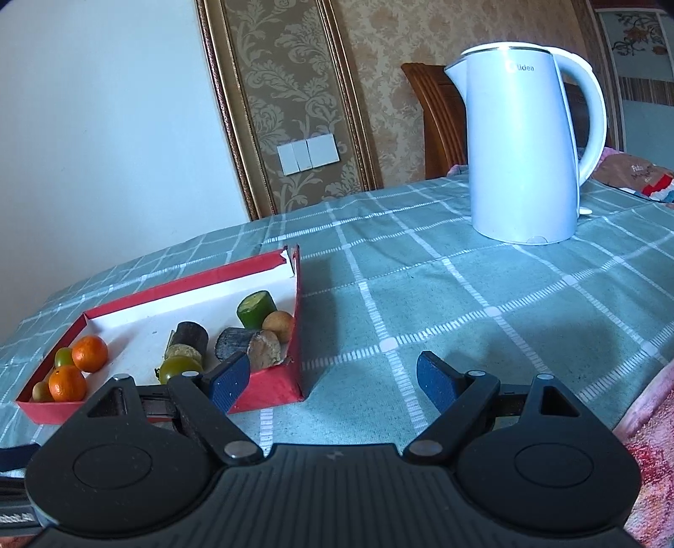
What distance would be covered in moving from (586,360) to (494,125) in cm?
25.5

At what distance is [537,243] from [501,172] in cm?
8.9

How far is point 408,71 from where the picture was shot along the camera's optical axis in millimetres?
891

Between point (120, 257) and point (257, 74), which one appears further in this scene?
point (120, 257)

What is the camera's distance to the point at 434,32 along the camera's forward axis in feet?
2.938

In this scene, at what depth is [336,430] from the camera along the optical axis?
16.8 centimetres

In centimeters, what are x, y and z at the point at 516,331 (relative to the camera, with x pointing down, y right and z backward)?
(3.7, 13.2, -20.0)

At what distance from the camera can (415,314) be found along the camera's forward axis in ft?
0.817

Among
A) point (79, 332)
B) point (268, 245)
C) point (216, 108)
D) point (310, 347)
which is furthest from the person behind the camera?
point (216, 108)

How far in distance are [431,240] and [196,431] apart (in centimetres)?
35.3

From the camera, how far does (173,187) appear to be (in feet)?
2.709

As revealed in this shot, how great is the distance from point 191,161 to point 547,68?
89.6 cm

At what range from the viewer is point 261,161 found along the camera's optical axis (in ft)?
2.681

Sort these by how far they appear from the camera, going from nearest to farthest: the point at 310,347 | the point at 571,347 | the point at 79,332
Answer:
the point at 571,347, the point at 310,347, the point at 79,332

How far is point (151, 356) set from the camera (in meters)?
0.269

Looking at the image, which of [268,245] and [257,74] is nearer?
[268,245]

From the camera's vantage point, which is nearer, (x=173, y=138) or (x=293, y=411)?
(x=293, y=411)

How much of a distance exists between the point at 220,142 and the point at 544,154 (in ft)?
2.787

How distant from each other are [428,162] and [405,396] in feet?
3.332

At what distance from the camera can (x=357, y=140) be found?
2.961ft

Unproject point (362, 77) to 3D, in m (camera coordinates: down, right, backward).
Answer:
(-0.670, 0.092, -0.879)

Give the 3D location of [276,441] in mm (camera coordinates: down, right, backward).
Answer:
(95, -35, -169)

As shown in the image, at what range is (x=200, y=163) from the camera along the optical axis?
0.831m
